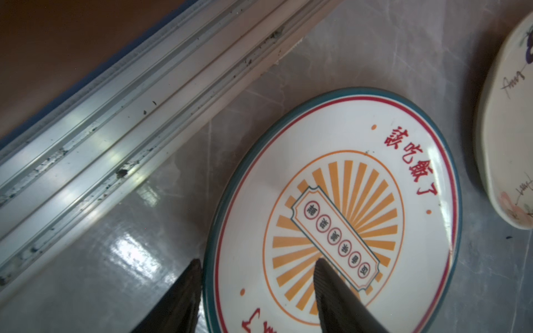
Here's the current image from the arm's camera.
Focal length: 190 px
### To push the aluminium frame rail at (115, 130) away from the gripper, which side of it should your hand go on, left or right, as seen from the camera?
right

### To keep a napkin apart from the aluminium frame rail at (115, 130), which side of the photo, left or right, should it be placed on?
right

